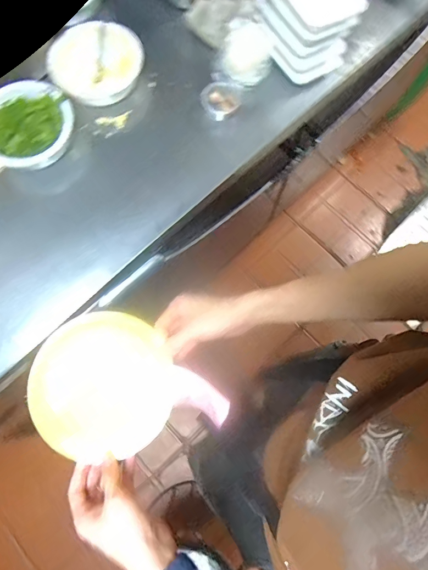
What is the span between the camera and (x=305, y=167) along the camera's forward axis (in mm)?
1565

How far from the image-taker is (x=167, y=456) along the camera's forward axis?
131.4cm

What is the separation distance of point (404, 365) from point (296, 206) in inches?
49.14

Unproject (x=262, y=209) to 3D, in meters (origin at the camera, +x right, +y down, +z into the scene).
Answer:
(0.189, -0.294, 1.510)

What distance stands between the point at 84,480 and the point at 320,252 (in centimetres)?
128.3

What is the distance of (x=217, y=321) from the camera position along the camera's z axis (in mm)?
474

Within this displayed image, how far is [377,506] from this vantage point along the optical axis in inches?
10.44

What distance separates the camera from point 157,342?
47.9 cm

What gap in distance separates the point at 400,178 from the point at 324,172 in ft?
1.05

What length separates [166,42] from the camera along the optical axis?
873 millimetres

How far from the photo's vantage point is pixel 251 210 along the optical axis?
1508 mm

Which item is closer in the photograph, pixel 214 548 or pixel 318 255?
pixel 214 548

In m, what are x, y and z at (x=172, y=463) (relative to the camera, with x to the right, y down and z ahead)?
(-0.145, 0.631, 1.360)

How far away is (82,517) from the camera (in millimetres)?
409

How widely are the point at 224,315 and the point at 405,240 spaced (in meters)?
1.36

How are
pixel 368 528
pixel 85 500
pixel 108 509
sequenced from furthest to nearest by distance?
pixel 85 500 > pixel 108 509 > pixel 368 528

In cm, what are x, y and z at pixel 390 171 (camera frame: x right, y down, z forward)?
(72.8, -46.9, 159.5)

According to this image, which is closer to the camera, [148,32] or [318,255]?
[148,32]

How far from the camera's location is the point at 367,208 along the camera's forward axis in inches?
62.06

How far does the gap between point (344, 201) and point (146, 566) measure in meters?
1.49

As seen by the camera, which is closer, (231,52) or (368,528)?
(368,528)

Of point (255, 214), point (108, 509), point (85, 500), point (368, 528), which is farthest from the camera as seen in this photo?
point (255, 214)

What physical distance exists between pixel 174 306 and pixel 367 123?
147.0cm
